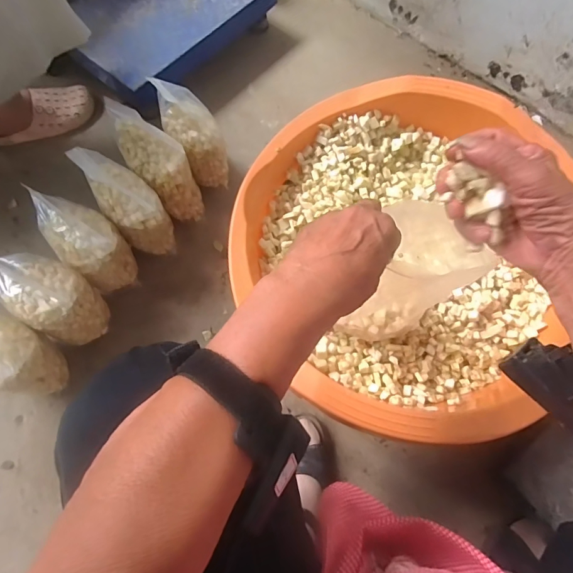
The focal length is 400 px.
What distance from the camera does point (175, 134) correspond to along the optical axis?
69.0 centimetres

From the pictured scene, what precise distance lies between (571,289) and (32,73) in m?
0.88

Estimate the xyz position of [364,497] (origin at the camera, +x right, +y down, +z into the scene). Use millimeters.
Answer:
(74, 201, 383)

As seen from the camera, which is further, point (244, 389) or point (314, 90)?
point (314, 90)

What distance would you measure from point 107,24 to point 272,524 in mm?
968

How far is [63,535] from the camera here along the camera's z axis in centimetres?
18.4

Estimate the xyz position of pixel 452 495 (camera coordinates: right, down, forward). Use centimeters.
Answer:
(25.2, 31.6, 60.7)

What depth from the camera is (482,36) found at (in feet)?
2.65

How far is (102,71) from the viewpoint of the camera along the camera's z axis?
2.633 feet

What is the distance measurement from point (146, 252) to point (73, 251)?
0.14 metres

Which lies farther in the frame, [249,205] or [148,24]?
[148,24]

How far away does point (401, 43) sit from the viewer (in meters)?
0.89

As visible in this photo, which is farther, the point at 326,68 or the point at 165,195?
the point at 326,68

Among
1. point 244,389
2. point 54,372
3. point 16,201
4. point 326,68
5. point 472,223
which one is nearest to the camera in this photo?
point 244,389

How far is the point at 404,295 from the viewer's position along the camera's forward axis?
497 mm

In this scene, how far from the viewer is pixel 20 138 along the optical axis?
2.792 ft

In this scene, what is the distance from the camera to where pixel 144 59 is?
2.592 feet

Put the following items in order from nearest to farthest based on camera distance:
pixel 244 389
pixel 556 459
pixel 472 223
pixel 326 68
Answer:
pixel 244 389, pixel 472 223, pixel 556 459, pixel 326 68

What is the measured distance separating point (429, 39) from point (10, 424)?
1124 mm

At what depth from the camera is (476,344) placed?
58.4 centimetres

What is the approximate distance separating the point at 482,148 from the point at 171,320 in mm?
576

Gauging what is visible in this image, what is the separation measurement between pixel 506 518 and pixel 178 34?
40.48 inches

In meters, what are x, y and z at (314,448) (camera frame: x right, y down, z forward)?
(0.042, 0.241, 0.597)
